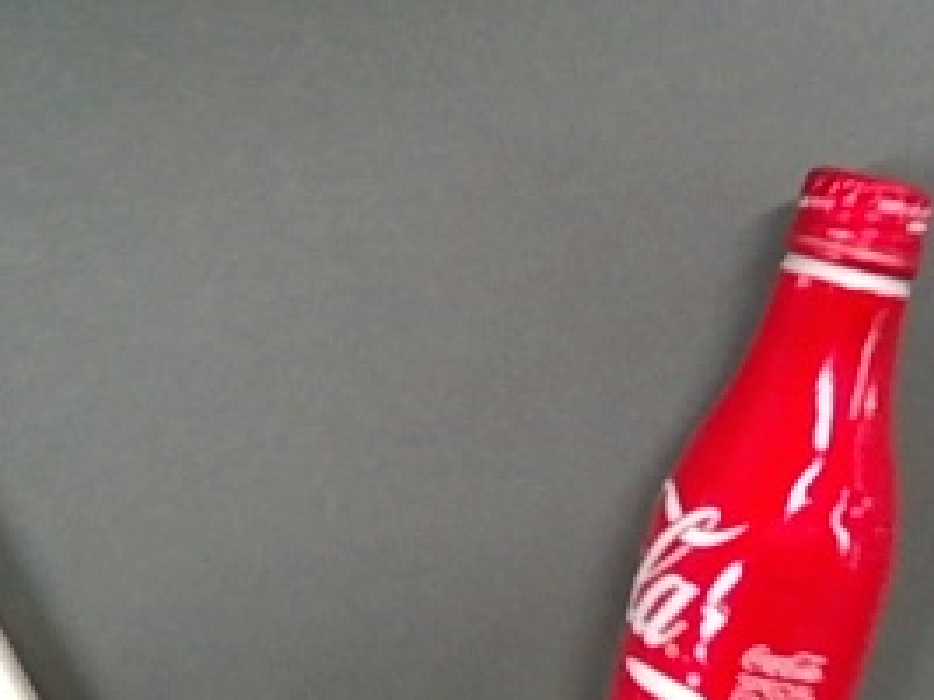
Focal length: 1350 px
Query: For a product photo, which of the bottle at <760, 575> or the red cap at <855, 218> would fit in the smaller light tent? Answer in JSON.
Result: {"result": "the red cap"}
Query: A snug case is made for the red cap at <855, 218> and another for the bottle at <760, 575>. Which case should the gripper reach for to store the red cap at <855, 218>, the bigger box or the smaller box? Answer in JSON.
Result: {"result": "the smaller box"}
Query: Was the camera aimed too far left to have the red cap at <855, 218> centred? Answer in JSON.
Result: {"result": "yes"}
